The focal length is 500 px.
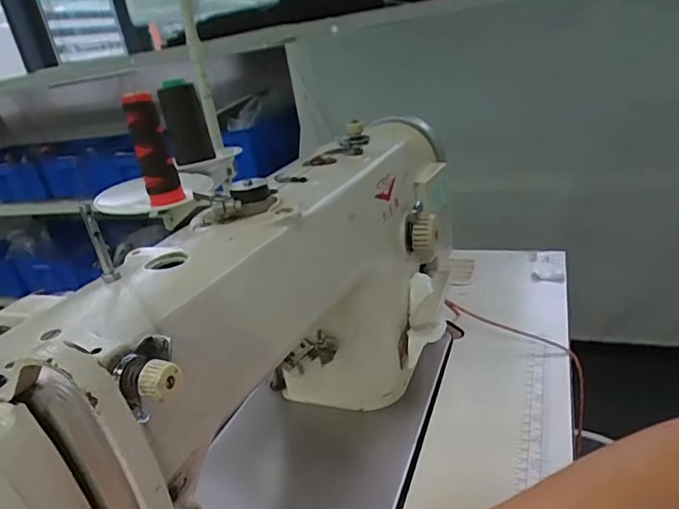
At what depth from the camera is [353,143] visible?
424 mm

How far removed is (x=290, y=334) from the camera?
0.988 feet

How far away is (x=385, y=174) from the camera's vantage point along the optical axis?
17.62 inches

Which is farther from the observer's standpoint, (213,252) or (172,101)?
(172,101)

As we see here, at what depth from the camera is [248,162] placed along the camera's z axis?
1.724 meters

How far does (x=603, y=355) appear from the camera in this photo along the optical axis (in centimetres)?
150.5

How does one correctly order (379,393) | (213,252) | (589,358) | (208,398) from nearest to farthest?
(208,398) → (213,252) → (379,393) → (589,358)

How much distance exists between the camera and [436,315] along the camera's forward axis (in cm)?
50.0

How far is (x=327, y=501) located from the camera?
21.03 inches

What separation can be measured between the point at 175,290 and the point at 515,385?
351 mm

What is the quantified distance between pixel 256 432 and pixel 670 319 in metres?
1.362

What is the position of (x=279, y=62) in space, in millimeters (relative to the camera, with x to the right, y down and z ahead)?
(-190, -604, 1583)

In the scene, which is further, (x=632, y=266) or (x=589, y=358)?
(x=589, y=358)

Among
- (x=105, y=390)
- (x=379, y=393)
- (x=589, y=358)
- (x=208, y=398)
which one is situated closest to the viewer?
(x=105, y=390)

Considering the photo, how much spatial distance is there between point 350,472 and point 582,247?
1.064m

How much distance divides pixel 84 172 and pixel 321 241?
2021mm

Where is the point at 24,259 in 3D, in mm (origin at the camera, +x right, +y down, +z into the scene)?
(-1399, 22, 2229)

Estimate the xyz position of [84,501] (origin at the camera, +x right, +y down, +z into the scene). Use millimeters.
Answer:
(-88, 86, 174)

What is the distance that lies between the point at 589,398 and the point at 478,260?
3.564 feet

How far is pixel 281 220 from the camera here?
301mm

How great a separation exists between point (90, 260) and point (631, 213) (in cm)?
217.3

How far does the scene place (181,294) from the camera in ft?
0.766

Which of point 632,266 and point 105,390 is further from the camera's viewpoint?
point 632,266
